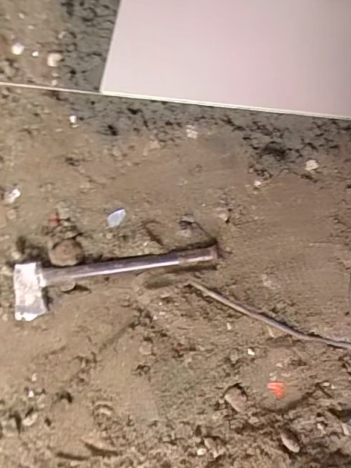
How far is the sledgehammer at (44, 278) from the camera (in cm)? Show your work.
Edges: (12, 279), (217, 259)
Physical size across the line of sight: about 28.0 cm
Size in pixels = sqrt((217 - 12)^2 + (279 - 259)^2) = 206 px
Focal length: about 410 px
Distance = focal length * physical size / size in pixels = 410 * 28.0 / 206 = 55.7 cm
